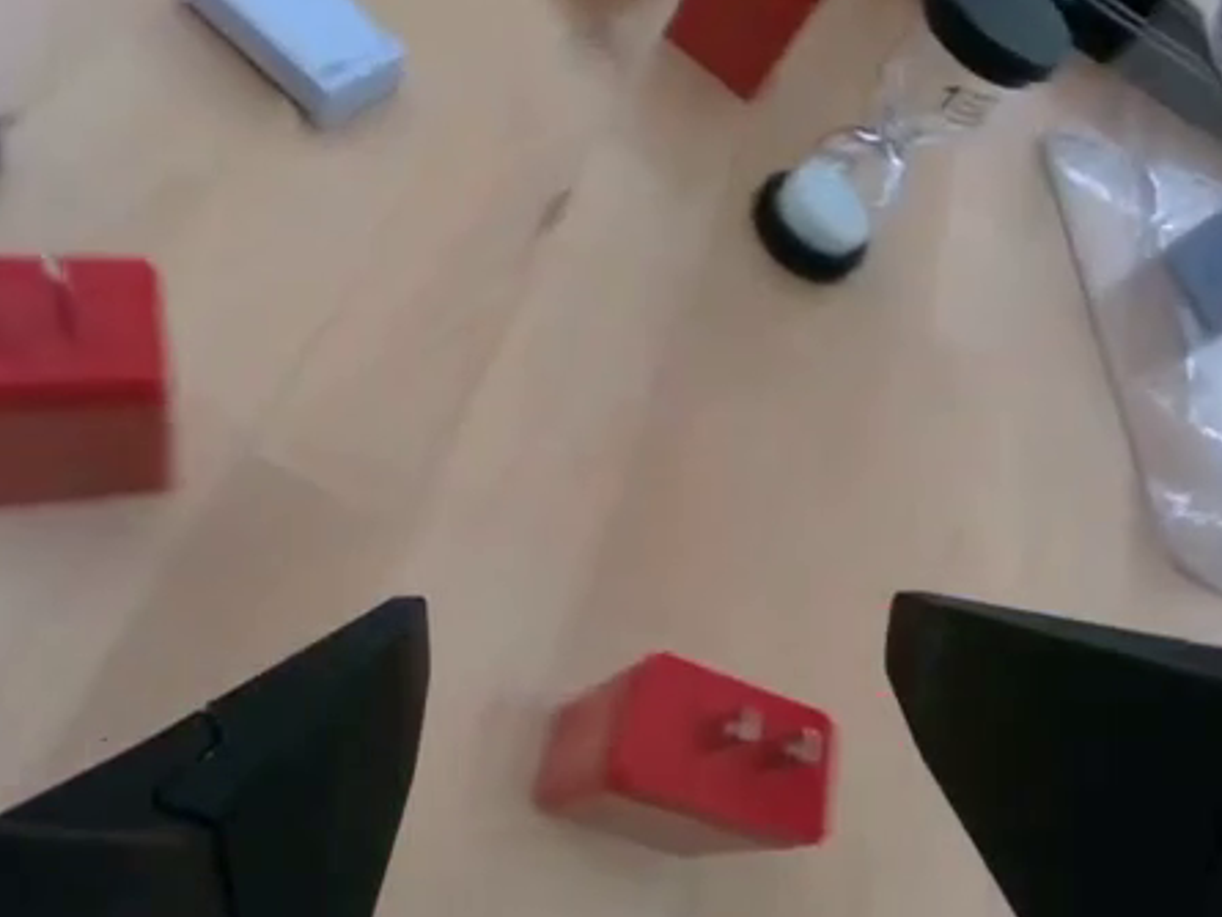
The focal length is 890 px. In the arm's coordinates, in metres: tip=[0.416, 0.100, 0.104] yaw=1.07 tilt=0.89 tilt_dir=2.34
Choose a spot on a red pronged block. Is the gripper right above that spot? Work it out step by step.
Red pronged block: pixel (690, 756)
Spot straight below the gripper: (465, 783)
Error right in the picture: about 0.032 m
Error up in the picture: about -0.001 m
Picture right, in the arm's axes = (cos(yaw), sin(yaw)) = (cos(1.07), sin(1.07)) = (0.480, 0.877)
Picture up, in the arm's axes = (-sin(yaw), cos(yaw)) = (-0.877, 0.480)
Move = error right * picture right + error up * picture up = 0.032 * (0.480, 0.877) + (-0.001) * (-0.877, 0.480) = (0.016, 0.028) m
Goal = tip + move = (0.416, 0.100) + (0.016, 0.028) = (0.432, 0.128) m
Distance to move = sqrt(0.016^2 + 0.028^2) = 0.032 m
Lined up (within 0.02 m)? 0.032 >= 0.02, so no
